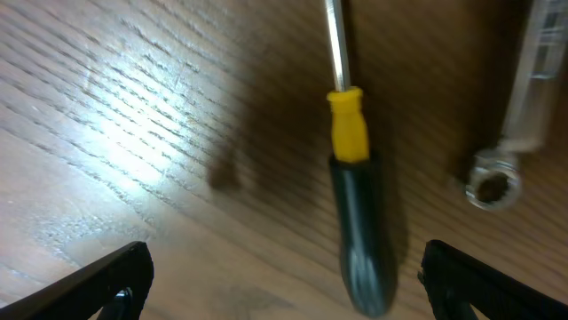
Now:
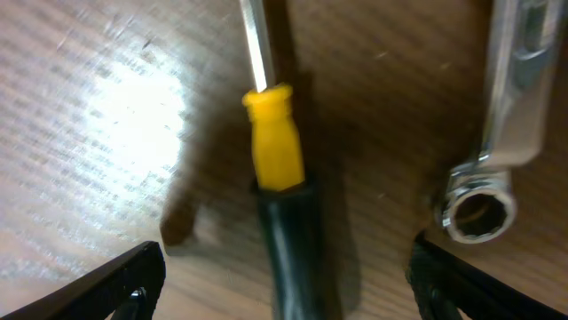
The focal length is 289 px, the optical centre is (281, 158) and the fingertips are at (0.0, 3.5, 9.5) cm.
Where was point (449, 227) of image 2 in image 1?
[471, 195]
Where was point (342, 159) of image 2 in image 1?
[393, 144]
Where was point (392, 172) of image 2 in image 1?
[429, 155]
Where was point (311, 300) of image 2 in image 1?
[372, 248]
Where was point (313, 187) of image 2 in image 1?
[377, 162]
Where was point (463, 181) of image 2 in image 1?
[484, 162]
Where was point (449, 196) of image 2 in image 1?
[472, 173]
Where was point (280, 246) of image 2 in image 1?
[350, 205]
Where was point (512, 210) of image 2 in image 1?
[517, 185]
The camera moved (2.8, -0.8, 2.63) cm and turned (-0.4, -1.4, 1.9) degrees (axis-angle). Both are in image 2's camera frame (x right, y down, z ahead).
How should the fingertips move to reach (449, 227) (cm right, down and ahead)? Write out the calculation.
Match in image 1: (471, 195)
Lens distortion: small
Corrected for the turn = (471, 195) rotated by (0.4, 1.4, -1.9) degrees = (482, 187)
Disparity in y = 187 − 227 = -40 px
Pixels from centre = 187 − 158 = 29 px
Depth = (focal length × move down − pixels from centre × move ahead) ÷ disparity = (289 × (-0.8) − 29 × 2.63) ÷ (-40) = (-231.2 − 76.27) ÷ (-40) = -307.47 ÷ (-40) = 7.7 cm
Right of the camera = (x − centre x) × depth ÷ focal length = (449 − 281) × 7.7 ÷ 289 = 4.5 cm
Down from the camera = (y − centre y) × depth ÷ focal length = (227 − 158) × 7.7 ÷ 289 = 1.8 cm
Offset = (right, down, depth) − fingertips = (4.5, 1.8, 7.7) − (0.0, 3.5, 9.5) = (4.5, -1.7, -1.8) cm
Would closing now pinch that exact spot? no
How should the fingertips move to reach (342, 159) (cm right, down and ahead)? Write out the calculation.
Match in image 1: (393, 144)
Lens distortion: small
Corrected for the turn = (393, 144) rotated by (0.4, 1.4, -1.9) degrees = (401, 138)
Disparity in x = 401 − 342 = 59 px
Pixels from centre = 401 − 281 = 120 px
Depth = (focal length × move right − pixels from centre × move ahead) ÷ disparity = (289 × 2.8 − 120 × 2.63) ÷ 59 = (809.2 − 315.6) ÷ 59 = 493.6 ÷ 59 = 8.4 cm
Right of the camera = (x − centre x) × depth ÷ focal length = (342 − 281) × 8.4 ÷ 289 = 1.8 cm
Down from the camera = (y − centre y) × depth ÷ focal length = (159 − 158) × 8.4 ÷ 289 = 0.0 cm
Offset = (right, down, depth) − fingertips = (1.8, 0.0, 8.4) − (0.0, 3.5, 9.5) = (1.8, -3.5, -1.1) cm
Would closing now pinch that exact spot? no
